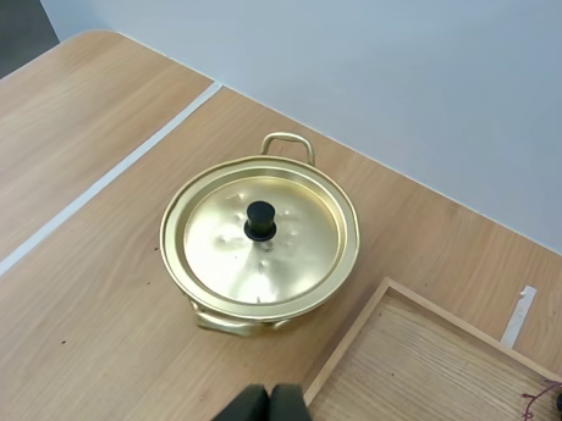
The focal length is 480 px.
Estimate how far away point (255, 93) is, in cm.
58.3
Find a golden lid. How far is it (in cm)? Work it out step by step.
Pixel: (219, 249)
Edges: (179, 287), (342, 190)
Apparent size = sqrt((342 - 179)**2 + (287 - 190)**2) = 190 px
True size ~ 16.6 cm
Depth = focal length * true size / apparent size = 480 * 16.6 / 190 = 41.9 cm
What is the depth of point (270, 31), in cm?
49.9
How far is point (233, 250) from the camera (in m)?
0.391
